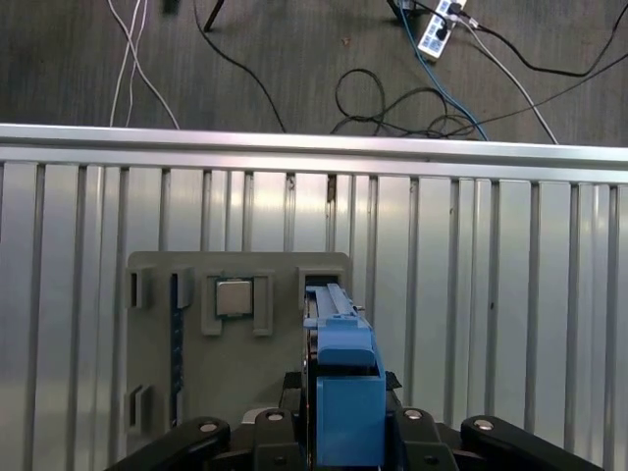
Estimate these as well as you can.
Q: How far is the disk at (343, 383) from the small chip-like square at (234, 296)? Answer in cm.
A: About 25 centimeters.
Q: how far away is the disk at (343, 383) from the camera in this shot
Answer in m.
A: About 0.12 meters.
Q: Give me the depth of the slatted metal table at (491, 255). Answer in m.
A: About 0.38 meters.
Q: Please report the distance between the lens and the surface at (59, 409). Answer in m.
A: About 0.37 meters.
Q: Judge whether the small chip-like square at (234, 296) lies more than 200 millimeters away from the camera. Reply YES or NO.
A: YES.
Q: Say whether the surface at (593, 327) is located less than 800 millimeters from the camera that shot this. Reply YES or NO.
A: YES.
